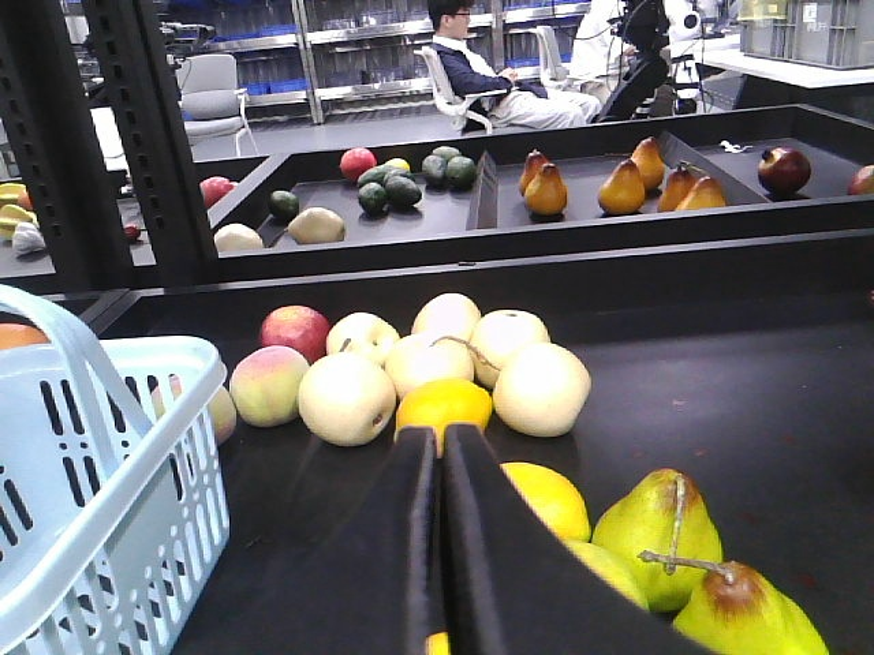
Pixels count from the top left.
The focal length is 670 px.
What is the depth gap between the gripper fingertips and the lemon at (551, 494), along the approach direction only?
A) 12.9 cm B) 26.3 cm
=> B
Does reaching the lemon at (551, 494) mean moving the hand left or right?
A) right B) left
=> A
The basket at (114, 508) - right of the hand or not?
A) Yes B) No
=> B
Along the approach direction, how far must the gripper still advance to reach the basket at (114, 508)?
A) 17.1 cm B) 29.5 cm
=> A
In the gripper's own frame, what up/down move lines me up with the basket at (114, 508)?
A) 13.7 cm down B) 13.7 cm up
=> A
